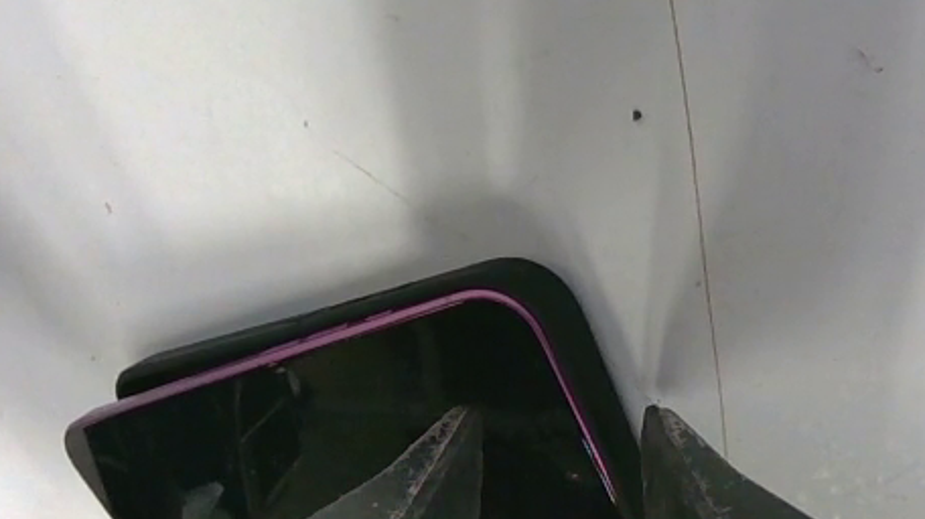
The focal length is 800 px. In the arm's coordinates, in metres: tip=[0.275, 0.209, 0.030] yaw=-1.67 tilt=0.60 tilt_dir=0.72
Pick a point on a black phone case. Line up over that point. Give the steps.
Black phone case: at (532, 284)
Spot straight below the gripper: (574, 410)
Offset right in the image: about -0.009 m
Offset up in the image: about 0.024 m
Image right, in the arm's axes = (cos(yaw), sin(yaw)) = (cos(-1.67), sin(-1.67)) = (-0.099, -0.995)
Image up, in the arm's axes = (-sin(yaw), cos(yaw)) = (0.995, -0.099)
Move = offset right * image right + offset up * image up = -0.009 * (-0.099, -0.995) + 0.024 * (0.995, -0.099) = (0.025, 0.007) m
Target = tip + move = (0.275, 0.209) + (0.025, 0.007) = (0.300, 0.216) m
Length of the move = sqrt(0.025^2 + 0.007^2) = 0.026 m
Already lined up (within 0.02 m)? 0.026 >= 0.02, so no
